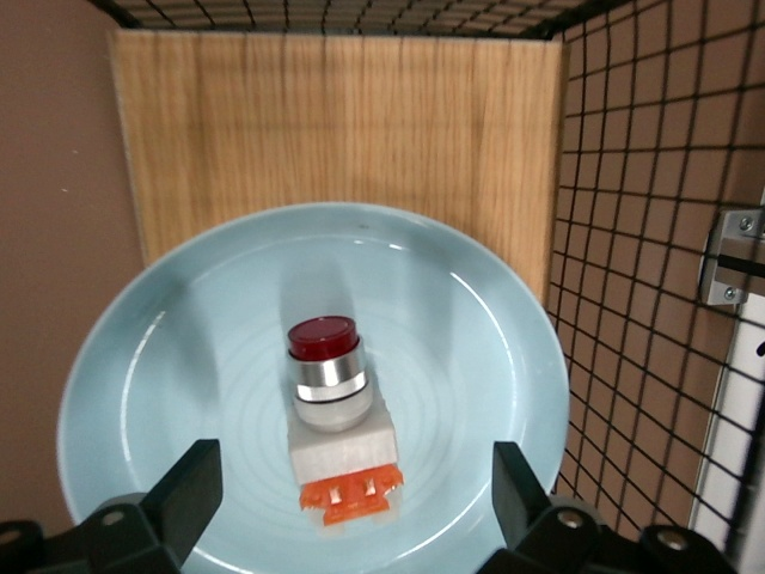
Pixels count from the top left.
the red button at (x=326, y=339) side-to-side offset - 1.0 cm left
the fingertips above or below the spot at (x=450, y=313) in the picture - below
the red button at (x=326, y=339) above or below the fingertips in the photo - above
